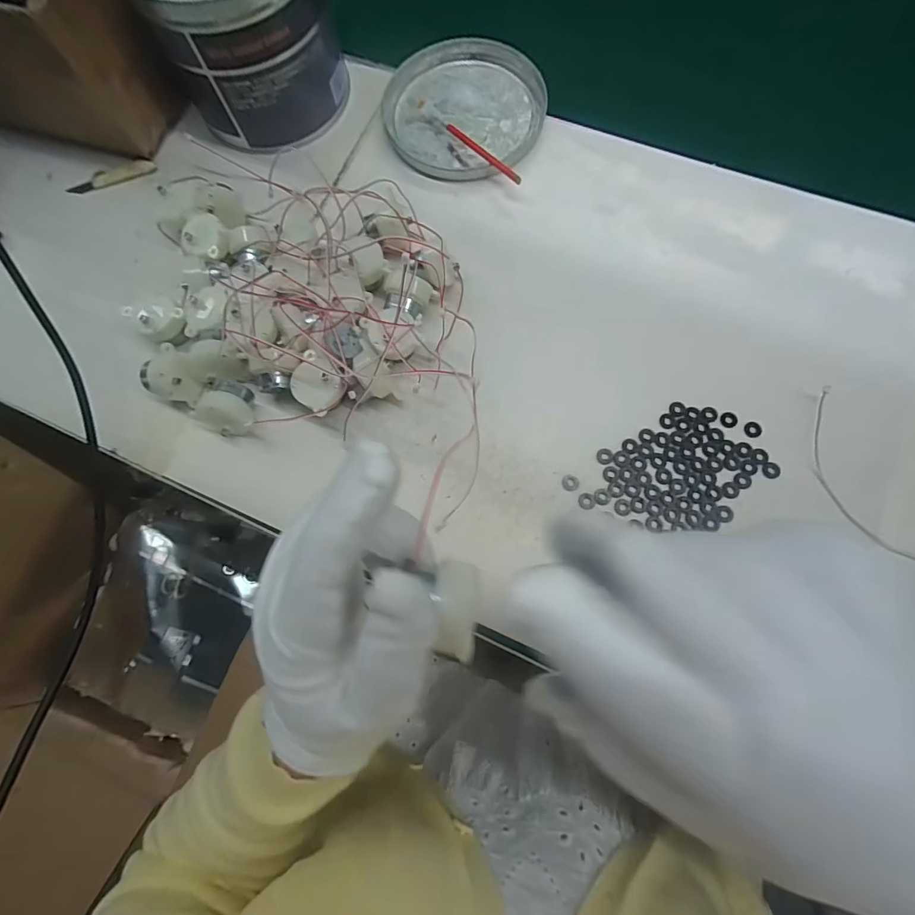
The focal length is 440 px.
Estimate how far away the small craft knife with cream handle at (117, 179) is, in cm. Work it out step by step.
Edge pixels: (66, 190), (157, 166)
Real size ≈ 7.9 cm
Apparent size = sqrt((157 - 66)^2 + (190 - 166)^2) = 94 px
Distance from the camera = focal length * real size / apparent size = 440 * 7.9 / 94 = 37.0 cm
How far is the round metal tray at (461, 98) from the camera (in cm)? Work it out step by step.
Edge pixels: (381, 107), (547, 107)
Real size ≈ 13.8 cm
Apparent size = 547 - 381 = 166 px
Distance from the camera = focal length * real size / apparent size = 440 * 13.8 / 166 = 36.6 cm
